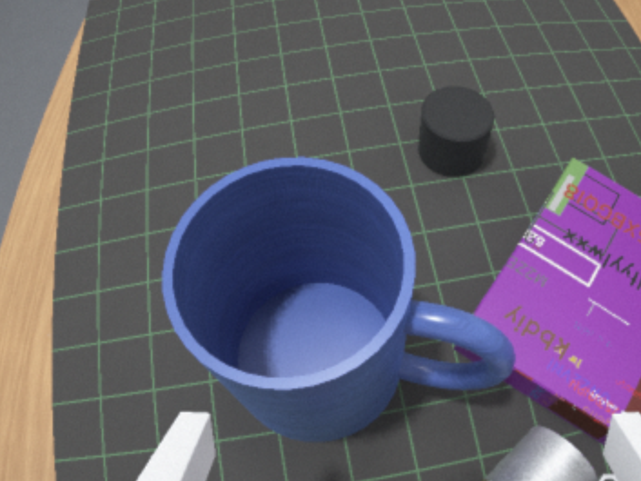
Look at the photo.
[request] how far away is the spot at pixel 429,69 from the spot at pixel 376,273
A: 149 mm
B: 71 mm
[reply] A
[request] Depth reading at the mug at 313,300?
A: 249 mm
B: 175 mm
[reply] A
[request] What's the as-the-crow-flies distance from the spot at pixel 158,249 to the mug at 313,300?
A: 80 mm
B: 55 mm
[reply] A
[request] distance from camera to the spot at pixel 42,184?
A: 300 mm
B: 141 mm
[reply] A
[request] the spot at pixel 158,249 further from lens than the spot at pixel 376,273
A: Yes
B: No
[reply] A
